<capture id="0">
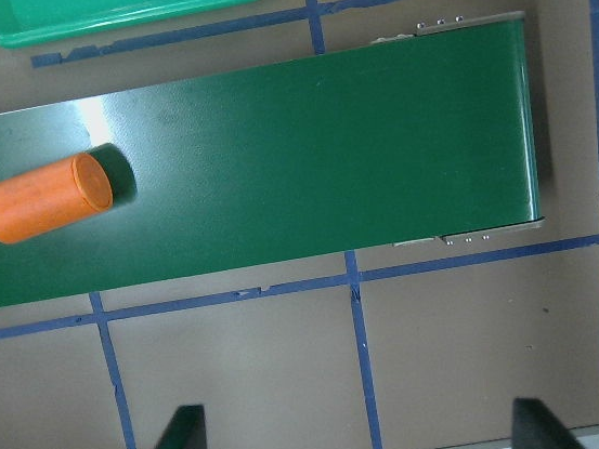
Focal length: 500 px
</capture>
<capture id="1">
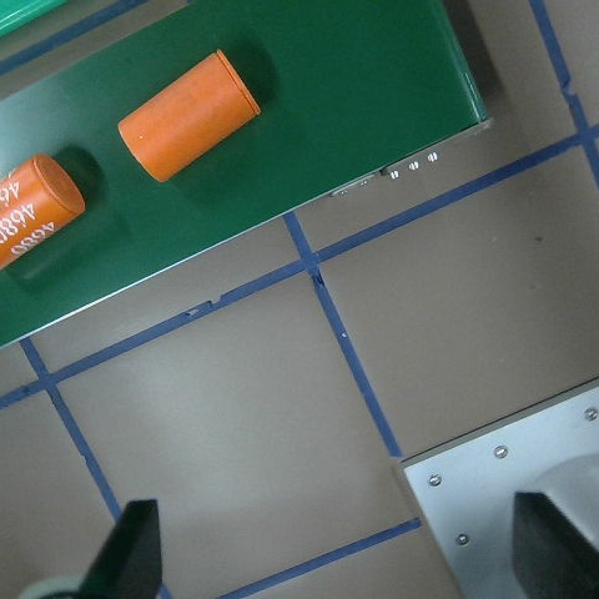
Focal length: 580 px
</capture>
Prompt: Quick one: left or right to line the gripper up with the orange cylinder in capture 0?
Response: left

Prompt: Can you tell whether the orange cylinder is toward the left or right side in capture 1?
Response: left

